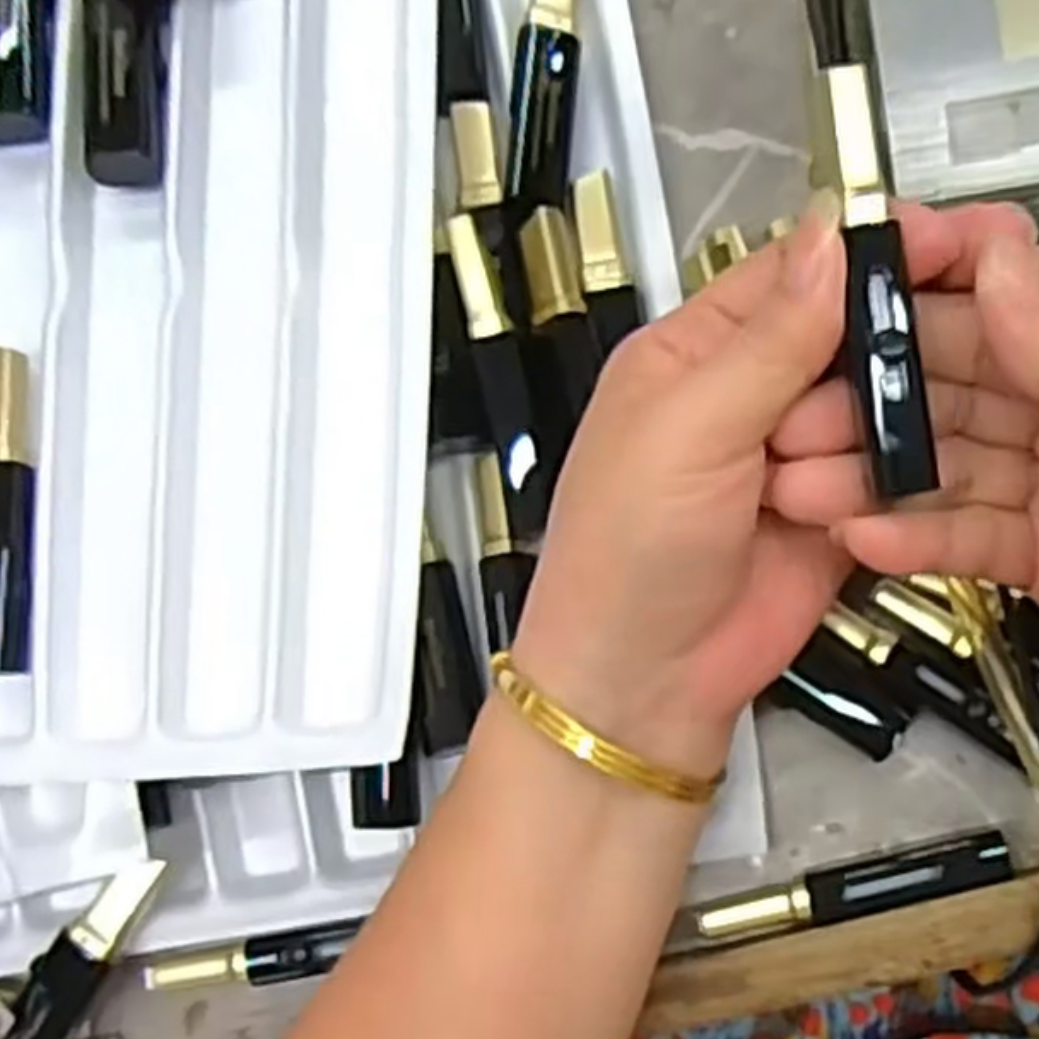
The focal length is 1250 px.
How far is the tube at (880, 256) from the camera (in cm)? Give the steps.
Edges: (839, 64), (905, 503)
True size ≈ 8.7 cm
Size in pixels = √((905 - 839)² + (503 - 64)²) = 444 px
Depth = focal length · true size / size in pixels = 1250 · 8.7 / 444 = 24.5 cm
